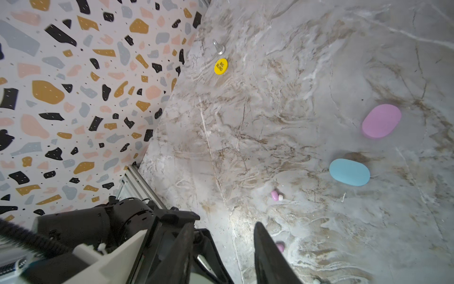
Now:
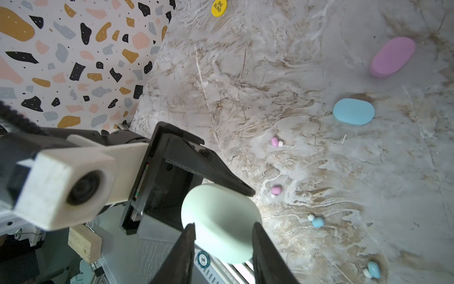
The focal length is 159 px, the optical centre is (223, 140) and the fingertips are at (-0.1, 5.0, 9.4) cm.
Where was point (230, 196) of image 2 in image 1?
out of view
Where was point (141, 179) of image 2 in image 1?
[136, 271]
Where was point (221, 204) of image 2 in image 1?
out of view
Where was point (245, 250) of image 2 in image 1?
out of view
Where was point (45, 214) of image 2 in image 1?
out of view
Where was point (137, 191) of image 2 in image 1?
[132, 282]
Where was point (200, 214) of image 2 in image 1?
out of view
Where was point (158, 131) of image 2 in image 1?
[155, 220]
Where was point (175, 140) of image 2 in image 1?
[168, 235]
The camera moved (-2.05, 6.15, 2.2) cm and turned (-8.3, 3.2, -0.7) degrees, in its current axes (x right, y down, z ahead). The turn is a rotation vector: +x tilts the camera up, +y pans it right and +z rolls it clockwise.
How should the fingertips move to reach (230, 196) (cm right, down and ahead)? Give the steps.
Match in image 1: out of view, so can't triangulate
Estimated depth ≈ 11.3 cm
Right of the camera ≈ 0.5 cm
Down from the camera ≈ 3.7 cm
Offset = (right, down, depth) − fingertips = (0.5, 3.7, 11.3) − (-0.1, 5.0, 9.4) = (0.6, -1.3, 1.9) cm
Is that point where the fingertips would close? no
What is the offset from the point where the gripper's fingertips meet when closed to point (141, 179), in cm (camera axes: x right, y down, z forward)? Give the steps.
Match in image 1: (136, 271)
Lens distortion: small, but non-square pixels can throw off triangulation
Estimated depth ≈ 14.9 cm
Right of the camera ≈ -7.7 cm
Down from the camera ≈ 3.4 cm
Offset = (right, down, depth) − fingertips = (-7.7, 3.4, 14.9) − (-0.1, 5.0, 9.4) = (-7.6, -1.6, 5.5) cm
Is that point where the fingertips would close? no
